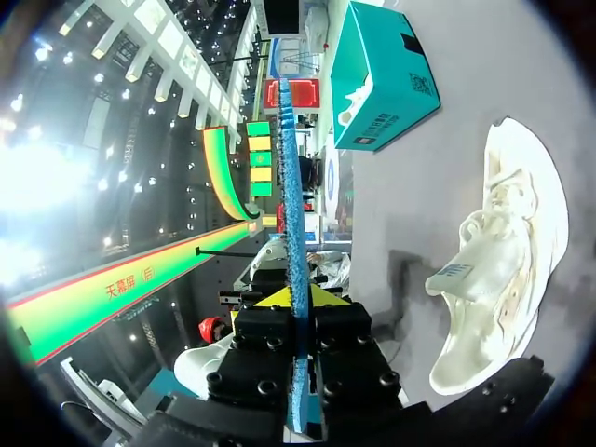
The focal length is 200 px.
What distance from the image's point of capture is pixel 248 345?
63 mm

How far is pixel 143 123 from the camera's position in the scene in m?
4.010

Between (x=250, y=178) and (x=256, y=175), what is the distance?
319 mm

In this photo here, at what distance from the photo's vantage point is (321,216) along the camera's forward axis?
641.1 centimetres

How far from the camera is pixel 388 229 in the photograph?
51.8 centimetres

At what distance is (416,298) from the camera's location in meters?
0.343

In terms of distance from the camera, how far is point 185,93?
5388 mm

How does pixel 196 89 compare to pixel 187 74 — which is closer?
pixel 187 74

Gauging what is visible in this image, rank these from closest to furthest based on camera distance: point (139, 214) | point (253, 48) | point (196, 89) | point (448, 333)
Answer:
point (448, 333), point (139, 214), point (196, 89), point (253, 48)

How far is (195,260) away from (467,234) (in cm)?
795.7

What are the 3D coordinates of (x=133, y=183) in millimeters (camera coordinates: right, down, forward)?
(-4795, -854, 4066)

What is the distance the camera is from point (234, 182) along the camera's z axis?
787.0 centimetres

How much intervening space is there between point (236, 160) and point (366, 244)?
26.496 ft

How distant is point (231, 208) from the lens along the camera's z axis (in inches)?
315.50

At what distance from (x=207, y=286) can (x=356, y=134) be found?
330.08 inches

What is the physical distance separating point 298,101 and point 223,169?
400.5 centimetres

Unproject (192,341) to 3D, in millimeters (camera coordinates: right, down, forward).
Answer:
(-4443, 5169, 5859)

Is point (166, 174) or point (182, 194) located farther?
point (182, 194)

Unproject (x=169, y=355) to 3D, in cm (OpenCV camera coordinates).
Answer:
(-469.6, 500.1, 440.5)

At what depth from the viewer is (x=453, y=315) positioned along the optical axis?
0.459ft

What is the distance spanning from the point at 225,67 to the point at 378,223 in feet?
32.736

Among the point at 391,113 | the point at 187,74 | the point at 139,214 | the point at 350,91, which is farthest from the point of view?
the point at 187,74

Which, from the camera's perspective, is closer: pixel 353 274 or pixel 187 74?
pixel 353 274
